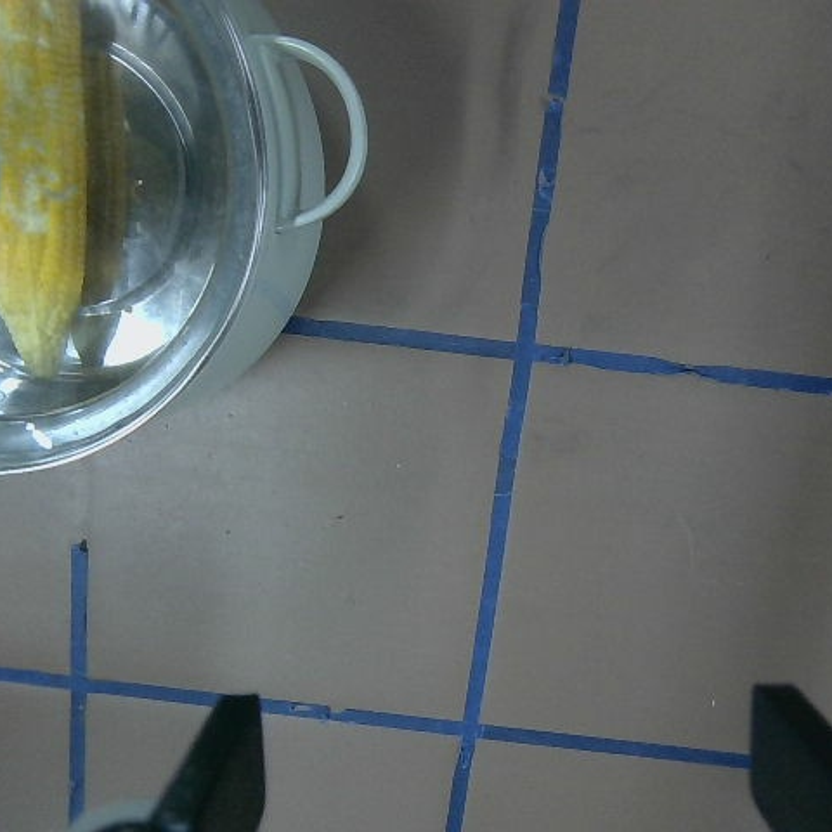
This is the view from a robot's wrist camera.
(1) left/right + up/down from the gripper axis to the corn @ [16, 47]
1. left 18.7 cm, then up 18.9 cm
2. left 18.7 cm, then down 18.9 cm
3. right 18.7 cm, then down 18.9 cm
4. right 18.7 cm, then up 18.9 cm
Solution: 1
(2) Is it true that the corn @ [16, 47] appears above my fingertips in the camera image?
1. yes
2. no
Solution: 1
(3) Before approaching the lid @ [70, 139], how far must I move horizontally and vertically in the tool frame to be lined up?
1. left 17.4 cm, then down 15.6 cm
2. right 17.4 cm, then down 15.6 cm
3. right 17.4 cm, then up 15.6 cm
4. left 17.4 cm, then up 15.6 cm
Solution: 4
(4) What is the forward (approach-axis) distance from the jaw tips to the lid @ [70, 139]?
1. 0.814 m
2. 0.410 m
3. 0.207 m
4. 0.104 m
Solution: 3
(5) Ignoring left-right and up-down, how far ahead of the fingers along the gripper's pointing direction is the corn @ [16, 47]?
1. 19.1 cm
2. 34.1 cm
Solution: 1
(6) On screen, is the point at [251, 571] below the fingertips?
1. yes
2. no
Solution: 2
